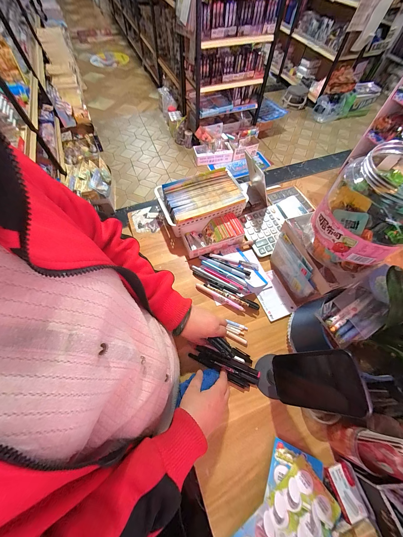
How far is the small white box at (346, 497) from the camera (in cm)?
35.1
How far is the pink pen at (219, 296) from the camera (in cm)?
52.2
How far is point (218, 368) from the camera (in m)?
0.440
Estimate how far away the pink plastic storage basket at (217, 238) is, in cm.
59.3
